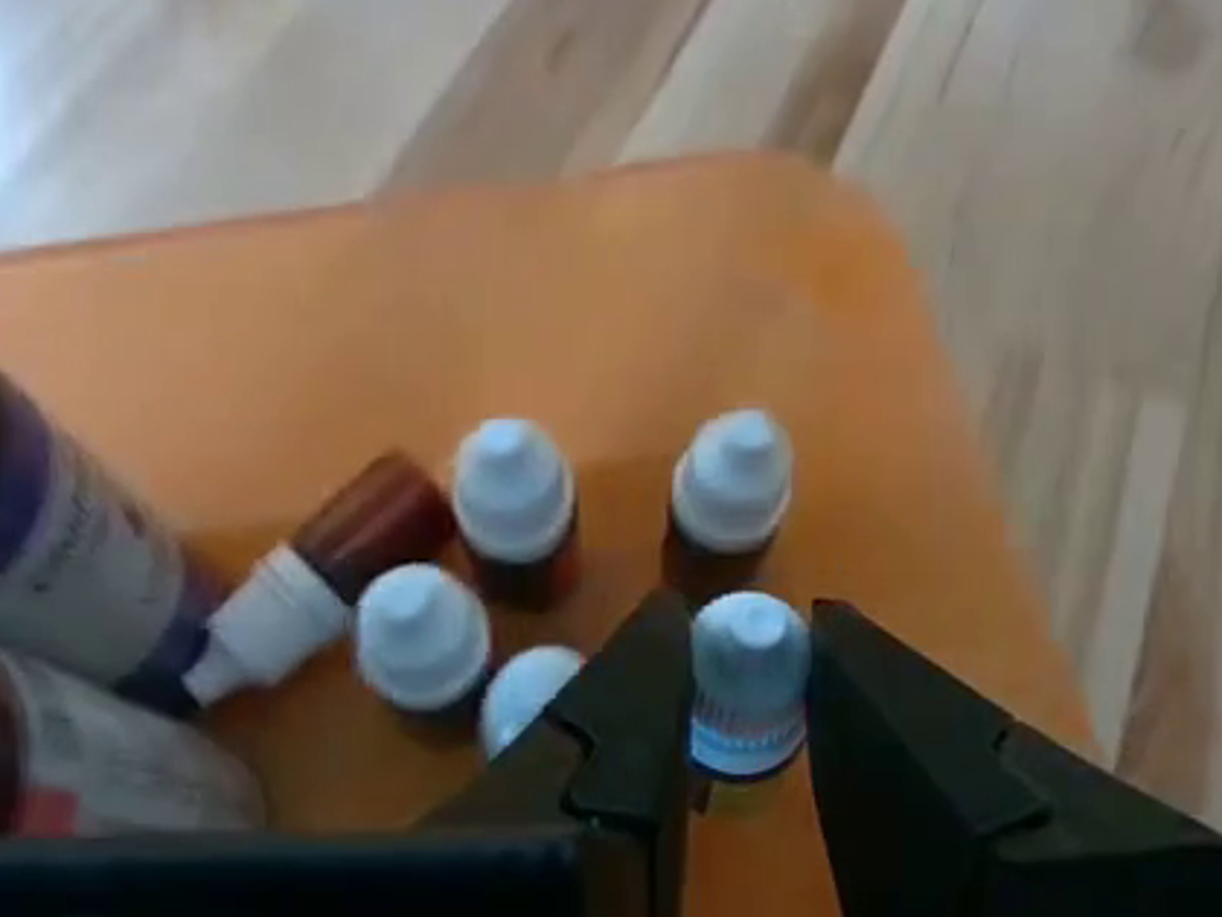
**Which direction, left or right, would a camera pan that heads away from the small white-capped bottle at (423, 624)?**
Right

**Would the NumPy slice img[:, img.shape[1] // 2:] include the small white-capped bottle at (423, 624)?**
No

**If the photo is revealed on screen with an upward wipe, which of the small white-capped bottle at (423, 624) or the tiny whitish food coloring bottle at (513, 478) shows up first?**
The small white-capped bottle

